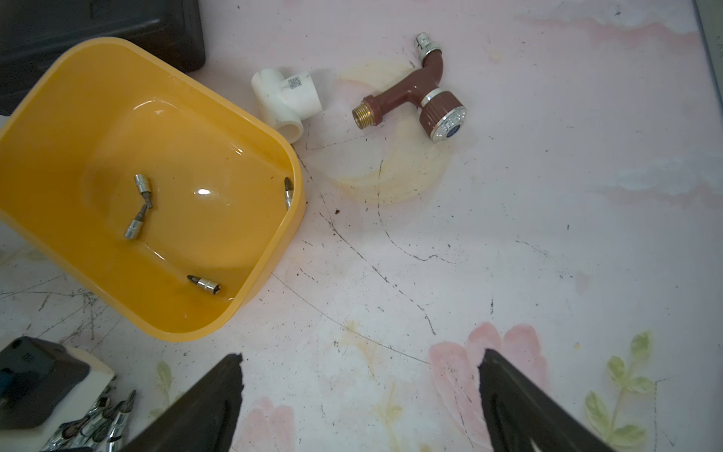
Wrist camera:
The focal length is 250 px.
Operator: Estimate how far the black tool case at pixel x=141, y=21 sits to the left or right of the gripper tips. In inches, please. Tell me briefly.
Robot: That's 7.6 inches to the left.
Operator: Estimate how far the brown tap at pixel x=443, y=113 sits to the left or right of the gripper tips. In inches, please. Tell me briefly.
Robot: That's 2.9 inches to the right.
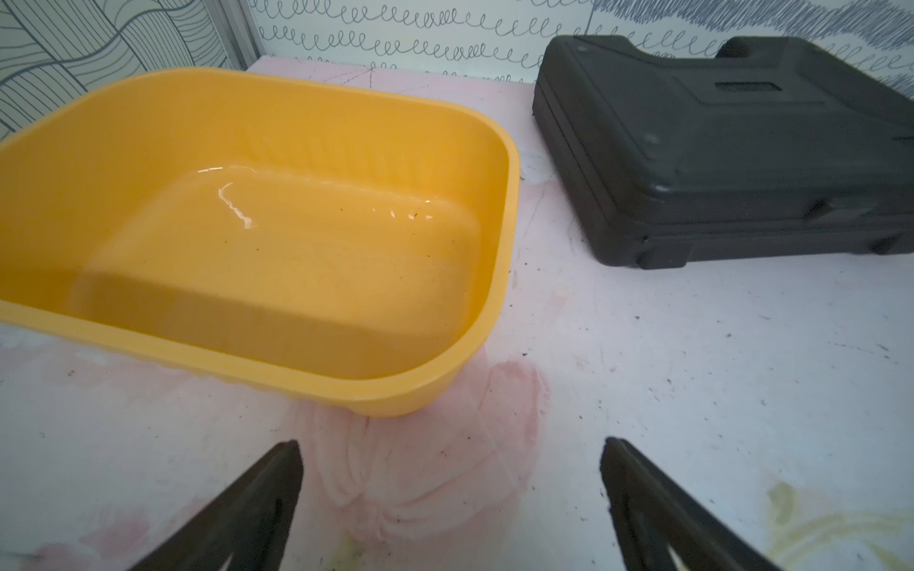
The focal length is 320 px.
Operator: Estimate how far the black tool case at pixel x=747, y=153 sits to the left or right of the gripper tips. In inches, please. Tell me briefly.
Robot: That's 6.2 inches to the right.
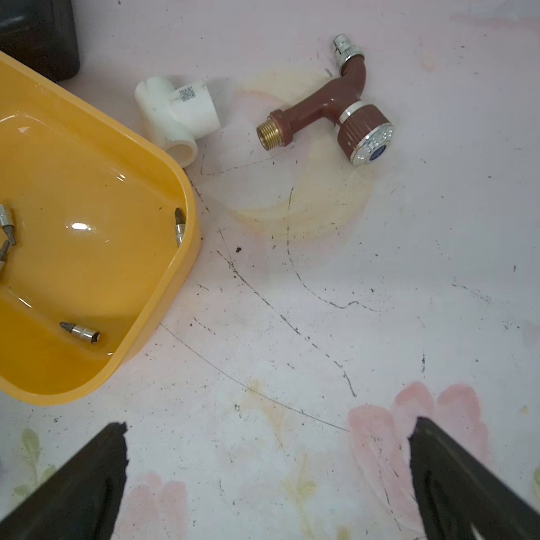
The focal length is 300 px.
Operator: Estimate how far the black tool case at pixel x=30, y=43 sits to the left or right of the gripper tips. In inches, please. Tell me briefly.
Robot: That's 7.3 inches to the left.
